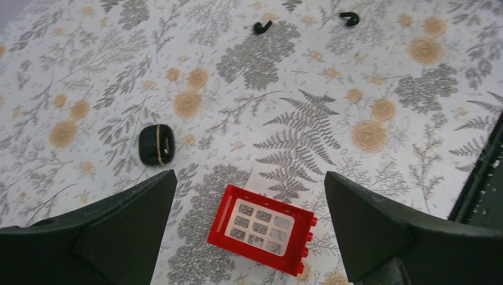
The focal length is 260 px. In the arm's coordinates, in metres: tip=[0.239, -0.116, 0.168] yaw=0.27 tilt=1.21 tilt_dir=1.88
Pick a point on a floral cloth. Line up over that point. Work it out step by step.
Floral cloth: pixel (365, 101)
Where the gripper would land: (265, 205)
Error right in the picture ≈ 0.130 m
Error up in the picture ≈ 0.128 m
Picture right, in the arm's axes = (cos(yaw), sin(yaw)) = (cos(0.27), sin(0.27)) = (0.964, 0.267)
Picture up, in the arm's axes = (-sin(yaw), cos(yaw)) = (-0.267, 0.964)
Move = error right * picture right + error up * picture up = 0.130 * (0.964, 0.267) + 0.128 * (-0.267, 0.964) = (0.091, 0.158) m
Goal = tip + move = (0.239, -0.116) + (0.091, 0.158) = (0.330, 0.042) m
Distance to move = sqrt(0.091^2 + 0.158^2) = 0.182 m
Lined up to begin with (within 0.02 m)? 0.182 >= 0.02, so no
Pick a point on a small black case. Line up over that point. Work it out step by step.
Small black case: pixel (156, 143)
Where the gripper would land: (265, 205)
Error right in the picture ≈ -0.130 m
Error up in the picture ≈ 0.072 m
Picture right, in the arm's axes = (cos(yaw), sin(yaw)) = (cos(0.27), sin(0.27)) = (0.964, 0.267)
Picture up, in the arm's axes = (-sin(yaw), cos(yaw)) = (-0.267, 0.964)
Move = error right * picture right + error up * picture up = -0.130 * (0.964, 0.267) + 0.072 * (-0.267, 0.964) = (-0.145, 0.035) m
Goal = tip + move = (0.239, -0.116) + (-0.145, 0.035) = (0.094, -0.081) m
Distance to move = sqrt((-0.145)^2 + 0.035^2) = 0.149 m
Lined up to begin with (within 0.02 m)? 0.149 >= 0.02, so no
